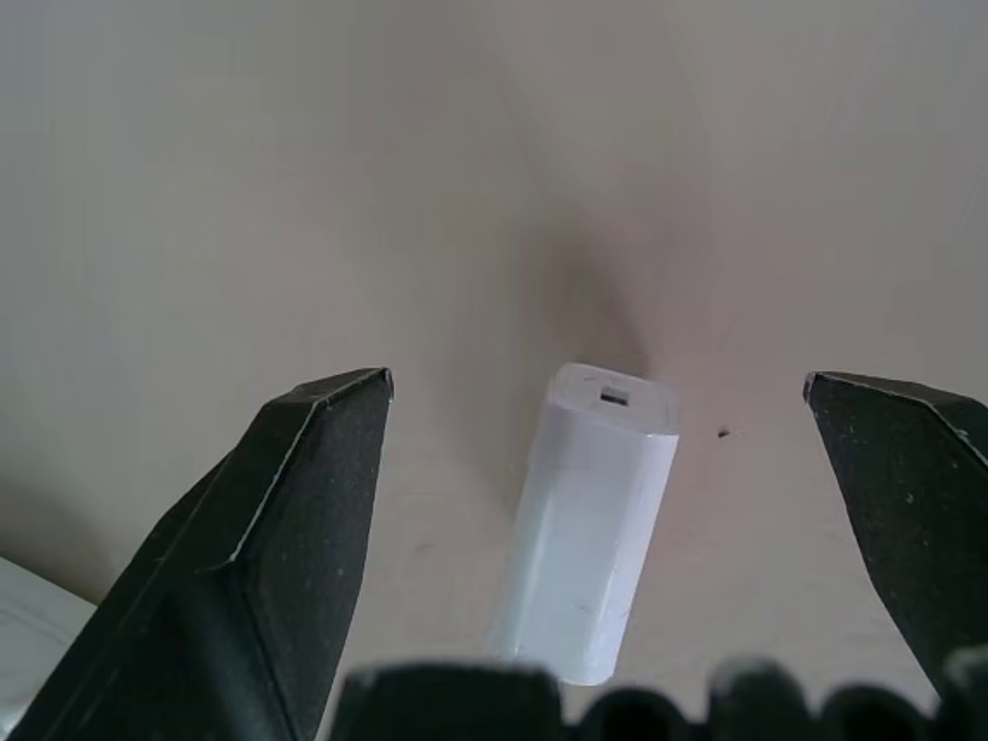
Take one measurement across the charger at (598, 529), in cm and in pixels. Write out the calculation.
Actual span ≈ 2.6 cm
Edge pixels: (518, 508), (648, 543)
Apparent span = √((648 − 518)² + (543 − 508)²) = 135 px
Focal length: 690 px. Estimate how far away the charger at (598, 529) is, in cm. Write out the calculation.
Depth = focal length × actual span / apparent span = 690 × 2.6 / 135 = 13.3 cm
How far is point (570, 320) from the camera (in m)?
0.155
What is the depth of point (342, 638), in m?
0.082
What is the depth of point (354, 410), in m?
0.088
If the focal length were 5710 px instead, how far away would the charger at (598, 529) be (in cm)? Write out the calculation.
Depth = focal length × actual span / apparent span = 5710 × 2.6 / 135 = 110.0 cm
